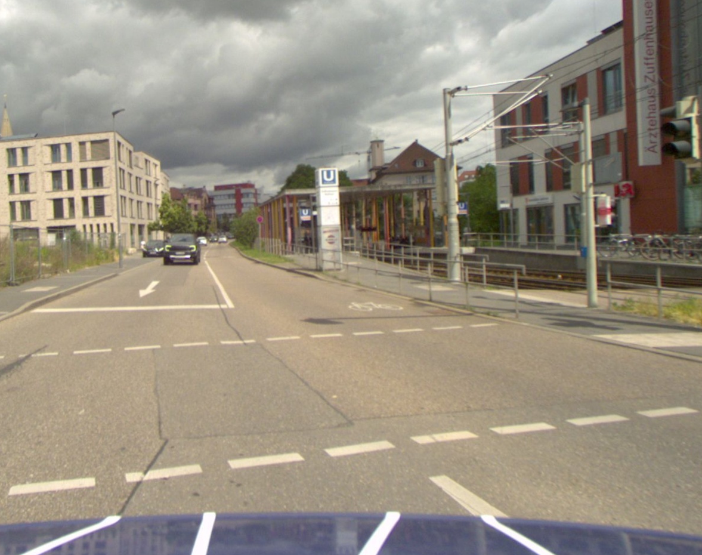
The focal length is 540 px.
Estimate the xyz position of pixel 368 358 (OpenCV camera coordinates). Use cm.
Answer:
(12, 108, 771)

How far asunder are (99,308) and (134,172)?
205ft

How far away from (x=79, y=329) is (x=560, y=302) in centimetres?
1098

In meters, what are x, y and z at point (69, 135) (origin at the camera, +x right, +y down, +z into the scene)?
(-33.61, -16.87, 57.96)

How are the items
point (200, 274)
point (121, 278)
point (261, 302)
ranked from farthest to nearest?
point (200, 274), point (121, 278), point (261, 302)

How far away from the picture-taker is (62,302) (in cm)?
1303

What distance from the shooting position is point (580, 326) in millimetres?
10446

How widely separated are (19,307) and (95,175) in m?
54.4

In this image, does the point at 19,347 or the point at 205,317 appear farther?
the point at 205,317

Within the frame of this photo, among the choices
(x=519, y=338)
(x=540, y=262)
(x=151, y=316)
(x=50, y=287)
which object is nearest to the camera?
(x=519, y=338)

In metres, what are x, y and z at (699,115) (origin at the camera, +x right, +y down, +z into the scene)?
(4.36, -2.18, 8.50)

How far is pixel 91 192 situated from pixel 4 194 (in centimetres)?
1163

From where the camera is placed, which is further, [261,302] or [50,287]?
[50,287]

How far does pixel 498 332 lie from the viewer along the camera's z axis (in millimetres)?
9964

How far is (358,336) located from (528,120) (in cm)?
3919

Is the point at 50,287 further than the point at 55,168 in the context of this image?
No

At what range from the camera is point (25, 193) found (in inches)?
2295

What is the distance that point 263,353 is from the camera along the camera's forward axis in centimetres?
773

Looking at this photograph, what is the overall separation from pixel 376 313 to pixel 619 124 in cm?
2854

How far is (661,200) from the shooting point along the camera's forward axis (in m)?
31.6

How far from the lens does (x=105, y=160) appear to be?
192ft

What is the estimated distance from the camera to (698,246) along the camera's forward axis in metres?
22.5

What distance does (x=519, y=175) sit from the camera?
152 feet
